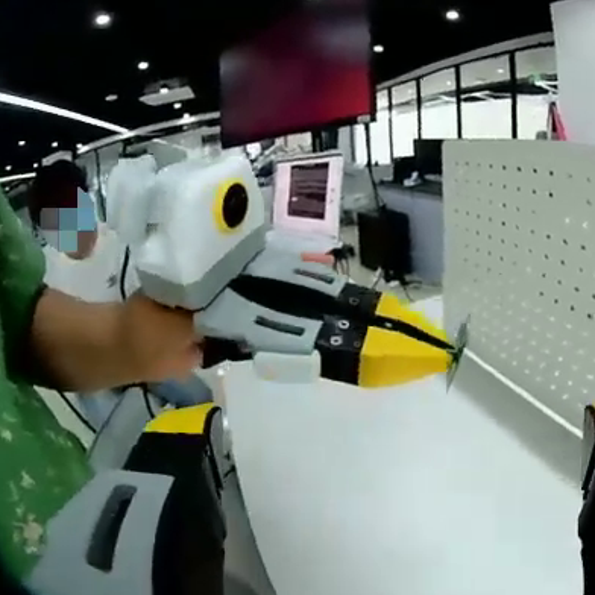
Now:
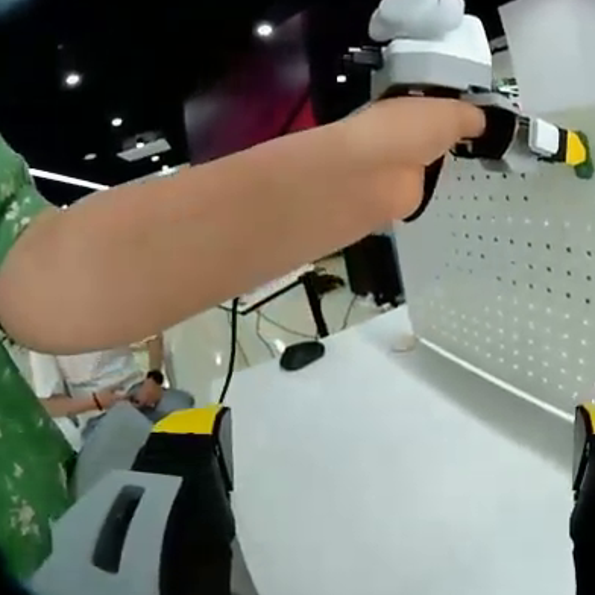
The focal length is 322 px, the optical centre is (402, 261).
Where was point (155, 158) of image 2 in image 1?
[178, 105]
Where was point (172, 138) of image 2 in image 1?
[197, 87]
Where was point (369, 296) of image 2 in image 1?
[379, 271]
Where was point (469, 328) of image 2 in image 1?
[501, 332]
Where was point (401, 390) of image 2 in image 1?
[422, 384]
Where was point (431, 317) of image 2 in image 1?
[461, 313]
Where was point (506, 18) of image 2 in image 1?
[556, 16]
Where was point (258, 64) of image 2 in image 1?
[311, 22]
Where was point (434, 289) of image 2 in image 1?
[471, 286]
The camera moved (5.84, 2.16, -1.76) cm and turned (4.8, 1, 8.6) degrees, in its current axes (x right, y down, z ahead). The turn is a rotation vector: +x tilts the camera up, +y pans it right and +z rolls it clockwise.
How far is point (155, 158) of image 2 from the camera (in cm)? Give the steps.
In image 1: (178, 105)
Lens distortion: too large to triangulate
Depth ≈ 418.2 cm
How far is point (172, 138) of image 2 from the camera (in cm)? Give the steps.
In image 1: (197, 87)
Lens distortion: too large to triangulate
Depth ≈ 392.5 cm
